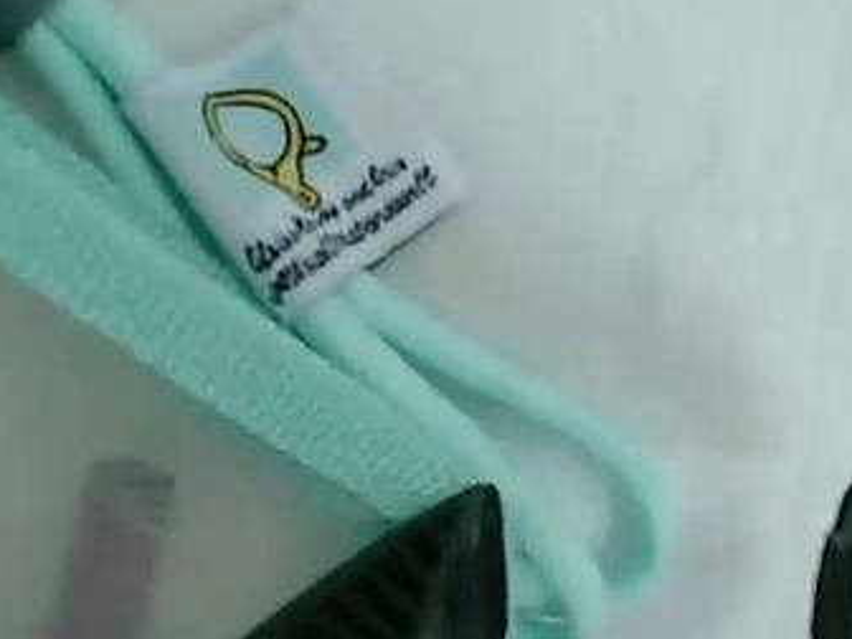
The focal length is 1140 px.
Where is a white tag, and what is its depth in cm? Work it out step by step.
Position in the image: (310, 166)
Edges: (228, 53), (377, 261)
Apparent size = √((377 − 228)² + (261 − 53)²) = 256 px
Real size ≈ 3.0 cm
Depth = focal length × real size ÷ apparent size = 1140 × 3.0 ÷ 256 = 13.4 cm
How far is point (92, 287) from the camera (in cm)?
12.5
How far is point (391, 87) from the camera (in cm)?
13.9
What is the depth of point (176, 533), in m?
0.154
